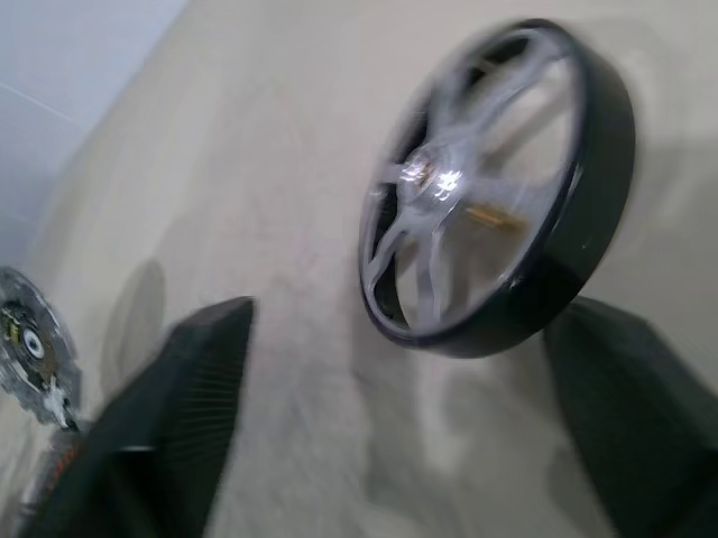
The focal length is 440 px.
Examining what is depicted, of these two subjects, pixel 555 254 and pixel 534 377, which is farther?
pixel 534 377

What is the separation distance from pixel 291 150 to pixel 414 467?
16.8 centimetres

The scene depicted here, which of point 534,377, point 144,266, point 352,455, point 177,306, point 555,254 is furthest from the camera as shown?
point 144,266

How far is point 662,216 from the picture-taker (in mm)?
93

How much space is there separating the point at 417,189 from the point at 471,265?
0.090 ft

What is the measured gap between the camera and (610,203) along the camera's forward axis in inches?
2.96

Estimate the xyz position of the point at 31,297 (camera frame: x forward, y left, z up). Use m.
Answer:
(0.234, 0.170, -0.014)

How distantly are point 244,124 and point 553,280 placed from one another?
0.260 metres

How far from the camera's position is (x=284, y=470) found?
15.1cm

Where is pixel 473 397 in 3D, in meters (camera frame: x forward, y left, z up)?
(0.110, -0.030, -0.031)

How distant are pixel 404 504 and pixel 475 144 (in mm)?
92

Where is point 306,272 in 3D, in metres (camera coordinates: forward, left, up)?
(0.181, 0.019, -0.001)

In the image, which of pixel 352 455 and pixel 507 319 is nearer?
pixel 507 319

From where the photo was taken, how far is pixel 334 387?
0.146m

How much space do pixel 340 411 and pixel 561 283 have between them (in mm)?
88

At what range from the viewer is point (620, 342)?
0.073 metres

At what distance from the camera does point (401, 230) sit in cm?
12.1

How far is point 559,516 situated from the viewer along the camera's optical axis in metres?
0.086

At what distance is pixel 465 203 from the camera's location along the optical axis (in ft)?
0.347

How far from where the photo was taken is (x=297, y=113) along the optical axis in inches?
9.42

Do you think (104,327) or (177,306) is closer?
(177,306)

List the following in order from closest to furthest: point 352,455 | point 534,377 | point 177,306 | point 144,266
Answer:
point 534,377
point 352,455
point 177,306
point 144,266
